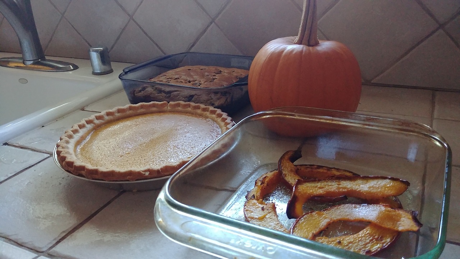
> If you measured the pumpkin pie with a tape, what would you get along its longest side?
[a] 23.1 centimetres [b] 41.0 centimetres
a
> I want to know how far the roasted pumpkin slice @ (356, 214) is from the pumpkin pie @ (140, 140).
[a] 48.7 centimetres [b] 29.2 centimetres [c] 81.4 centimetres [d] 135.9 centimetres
b
